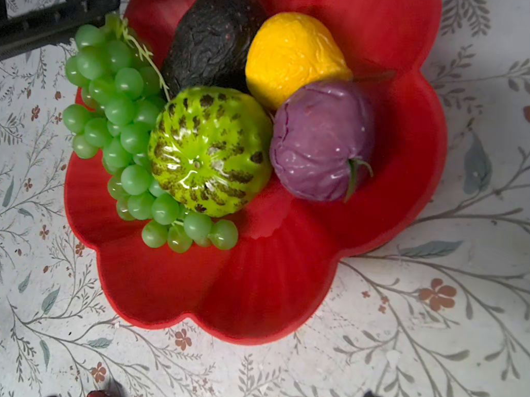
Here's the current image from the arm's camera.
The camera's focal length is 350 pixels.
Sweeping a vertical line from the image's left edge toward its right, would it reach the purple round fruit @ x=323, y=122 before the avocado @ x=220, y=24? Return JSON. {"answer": "no"}
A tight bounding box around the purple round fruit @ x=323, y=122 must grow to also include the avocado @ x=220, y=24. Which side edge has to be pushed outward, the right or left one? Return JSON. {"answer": "left"}
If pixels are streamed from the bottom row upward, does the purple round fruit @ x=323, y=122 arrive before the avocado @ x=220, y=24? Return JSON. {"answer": "yes"}
